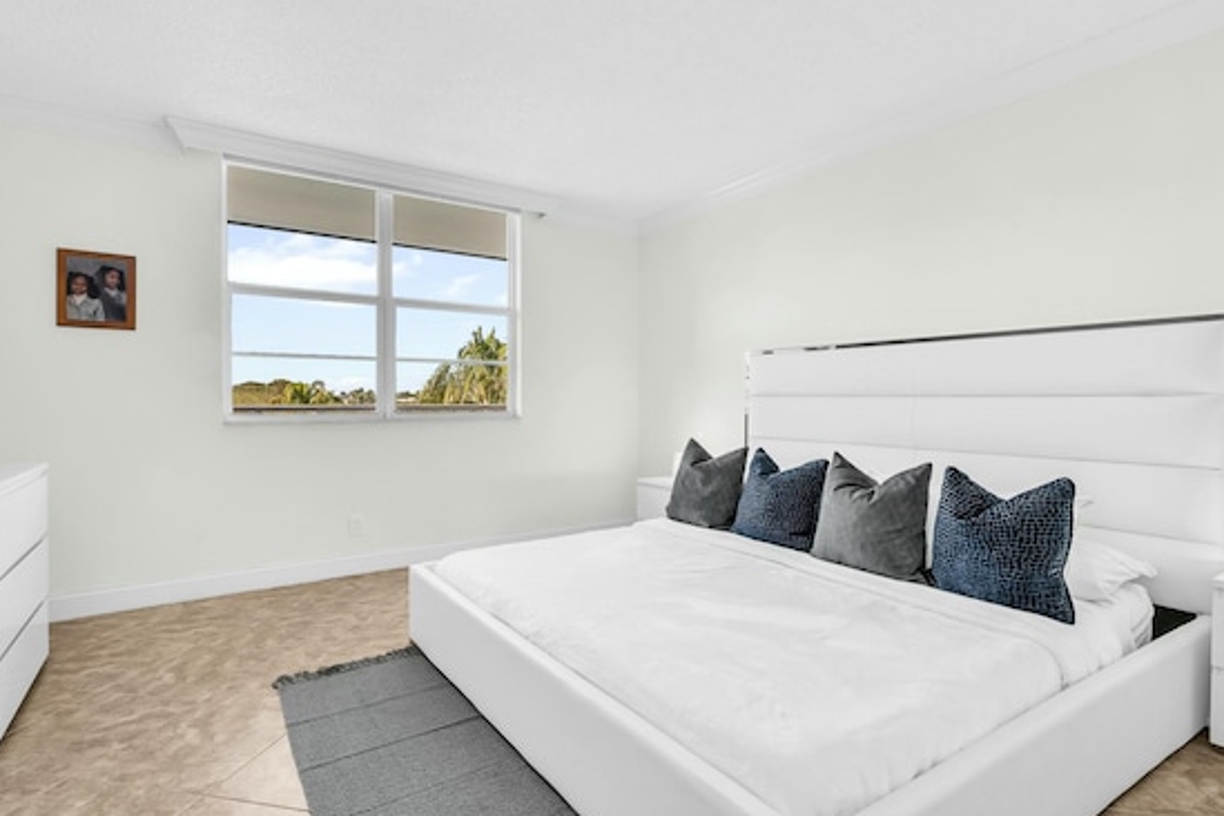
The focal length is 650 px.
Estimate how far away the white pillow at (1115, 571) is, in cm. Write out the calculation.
Opposite edges: (1072, 540), (1156, 574)
True size ≈ 30.5 cm
Size in pixels = sqrt((1156 - 1072)^2 + (574 - 540)^2) = 91 px
Depth = focal length * true size / size in pixels = 650 * 30.5 / 91 = 217.9 cm
